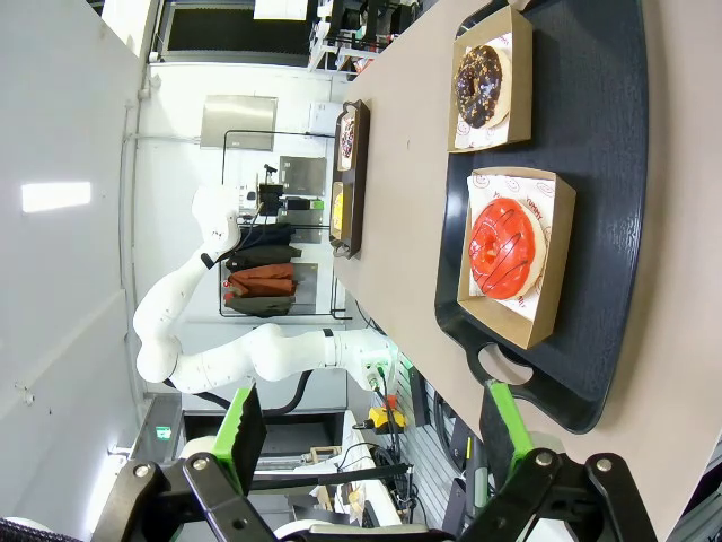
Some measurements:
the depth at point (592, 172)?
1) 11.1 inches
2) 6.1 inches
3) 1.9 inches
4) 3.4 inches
1)
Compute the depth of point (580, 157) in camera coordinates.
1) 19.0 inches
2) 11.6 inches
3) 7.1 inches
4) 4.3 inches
2)
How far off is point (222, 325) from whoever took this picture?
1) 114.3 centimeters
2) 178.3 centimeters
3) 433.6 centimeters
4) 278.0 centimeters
3)
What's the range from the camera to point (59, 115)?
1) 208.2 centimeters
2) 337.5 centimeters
1)
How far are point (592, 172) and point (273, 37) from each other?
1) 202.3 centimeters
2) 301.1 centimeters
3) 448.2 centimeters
3)
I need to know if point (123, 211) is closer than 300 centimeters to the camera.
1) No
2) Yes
1)
